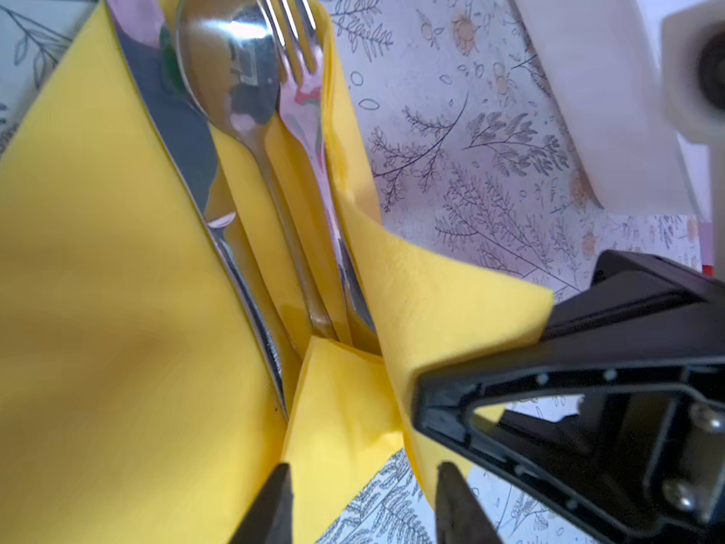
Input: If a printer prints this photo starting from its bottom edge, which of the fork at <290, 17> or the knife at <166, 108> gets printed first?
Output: The knife.
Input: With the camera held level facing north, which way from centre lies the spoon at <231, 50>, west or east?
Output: West.
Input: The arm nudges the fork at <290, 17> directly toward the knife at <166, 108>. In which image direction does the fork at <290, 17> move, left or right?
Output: Left.
